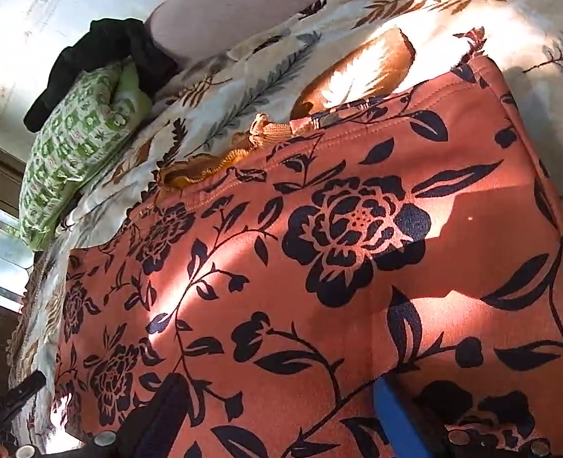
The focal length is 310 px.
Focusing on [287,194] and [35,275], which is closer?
[287,194]

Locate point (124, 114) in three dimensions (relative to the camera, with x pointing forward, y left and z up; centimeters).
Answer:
(49.8, 28.9, 23.2)

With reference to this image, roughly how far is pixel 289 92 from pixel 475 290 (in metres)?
0.289

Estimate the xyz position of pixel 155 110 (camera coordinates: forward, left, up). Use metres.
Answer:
(0.567, 0.256, 0.258)

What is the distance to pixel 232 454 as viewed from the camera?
0.376 feet

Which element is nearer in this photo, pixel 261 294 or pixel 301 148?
pixel 261 294

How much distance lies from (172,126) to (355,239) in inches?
15.76

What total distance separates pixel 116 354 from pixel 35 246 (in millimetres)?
662

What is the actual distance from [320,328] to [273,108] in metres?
0.261

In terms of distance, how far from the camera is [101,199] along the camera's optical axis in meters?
0.492

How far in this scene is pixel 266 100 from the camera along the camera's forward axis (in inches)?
13.35

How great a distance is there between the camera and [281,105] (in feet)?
1.038

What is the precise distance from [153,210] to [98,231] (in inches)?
8.51

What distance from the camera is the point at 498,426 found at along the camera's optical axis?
72 millimetres

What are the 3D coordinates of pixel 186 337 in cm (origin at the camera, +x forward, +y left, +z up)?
(17.5, 6.0, -6.6)

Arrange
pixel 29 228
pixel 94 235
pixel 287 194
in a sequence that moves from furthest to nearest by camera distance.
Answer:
pixel 29 228
pixel 94 235
pixel 287 194

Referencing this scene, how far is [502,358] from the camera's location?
84mm

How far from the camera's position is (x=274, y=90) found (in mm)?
342

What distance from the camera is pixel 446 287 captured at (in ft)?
0.367

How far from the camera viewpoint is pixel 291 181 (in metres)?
0.198

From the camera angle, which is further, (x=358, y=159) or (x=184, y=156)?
(x=184, y=156)

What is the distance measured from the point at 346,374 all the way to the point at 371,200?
8.8cm

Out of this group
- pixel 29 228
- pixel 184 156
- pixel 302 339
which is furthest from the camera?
pixel 29 228
